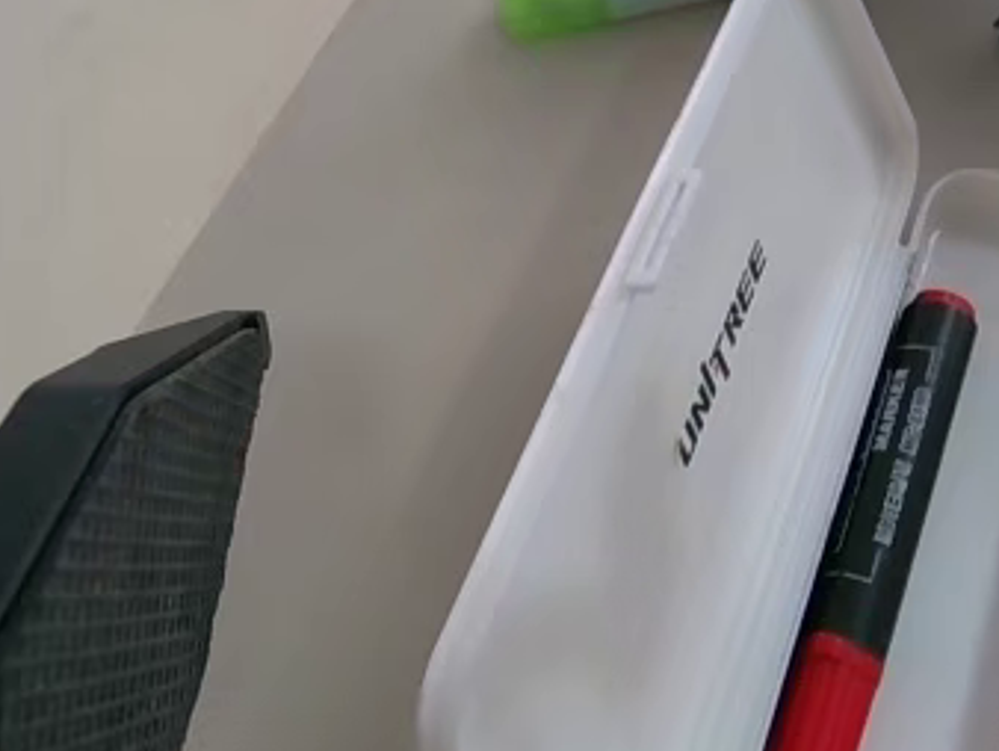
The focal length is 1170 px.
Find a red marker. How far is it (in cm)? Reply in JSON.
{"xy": [846, 631], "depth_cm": 23.9}
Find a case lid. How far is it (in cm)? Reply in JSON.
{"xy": [604, 675], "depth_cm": 19.6}
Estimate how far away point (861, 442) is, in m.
0.26
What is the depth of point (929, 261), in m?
0.30
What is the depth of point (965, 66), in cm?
33.0
